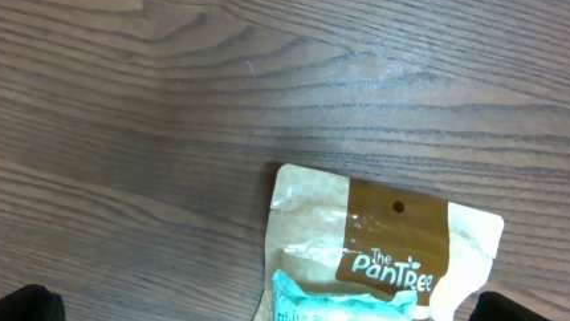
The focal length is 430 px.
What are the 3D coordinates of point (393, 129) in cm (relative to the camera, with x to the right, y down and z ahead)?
(6.7, -2.0, 27.5)

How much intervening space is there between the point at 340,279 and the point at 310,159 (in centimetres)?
7.5

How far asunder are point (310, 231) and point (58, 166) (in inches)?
6.56

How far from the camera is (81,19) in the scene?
257 mm

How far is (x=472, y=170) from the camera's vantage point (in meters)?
0.281

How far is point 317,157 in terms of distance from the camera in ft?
0.904

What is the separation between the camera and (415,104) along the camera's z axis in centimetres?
27.3

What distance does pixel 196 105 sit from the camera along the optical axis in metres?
0.268

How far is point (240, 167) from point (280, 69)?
66 millimetres

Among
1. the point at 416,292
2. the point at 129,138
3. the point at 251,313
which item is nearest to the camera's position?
the point at 416,292

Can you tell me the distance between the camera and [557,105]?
0.907ft

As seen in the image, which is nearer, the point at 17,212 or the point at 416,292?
the point at 416,292

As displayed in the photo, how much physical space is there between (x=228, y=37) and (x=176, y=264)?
150 mm

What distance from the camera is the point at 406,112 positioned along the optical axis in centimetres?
27.3

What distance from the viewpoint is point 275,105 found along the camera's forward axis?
0.270m

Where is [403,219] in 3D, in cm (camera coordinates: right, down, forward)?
(7.0, 3.5, 25.9)

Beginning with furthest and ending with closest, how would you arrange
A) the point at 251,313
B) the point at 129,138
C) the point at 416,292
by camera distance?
the point at 251,313 → the point at 129,138 → the point at 416,292

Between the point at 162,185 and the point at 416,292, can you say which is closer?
the point at 416,292

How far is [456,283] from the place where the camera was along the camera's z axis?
0.270 meters

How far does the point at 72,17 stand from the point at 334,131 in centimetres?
17.7

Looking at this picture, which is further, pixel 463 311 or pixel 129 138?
pixel 463 311

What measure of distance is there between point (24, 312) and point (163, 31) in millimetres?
211

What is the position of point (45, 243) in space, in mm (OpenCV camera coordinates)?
(-160, 55, 278)
